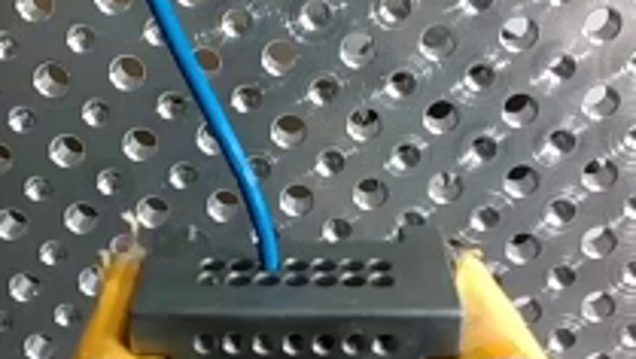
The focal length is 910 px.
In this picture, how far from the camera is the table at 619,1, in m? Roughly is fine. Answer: Its depth is about 0.23 meters.
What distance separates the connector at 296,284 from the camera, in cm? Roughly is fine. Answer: Looks like 12 centimeters.
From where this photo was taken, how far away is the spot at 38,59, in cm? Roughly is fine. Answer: Close to 23 centimeters.
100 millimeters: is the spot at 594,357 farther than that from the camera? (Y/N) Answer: Y
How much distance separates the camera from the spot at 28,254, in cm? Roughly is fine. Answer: Estimated at 26 centimeters.
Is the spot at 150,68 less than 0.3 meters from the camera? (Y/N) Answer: Y
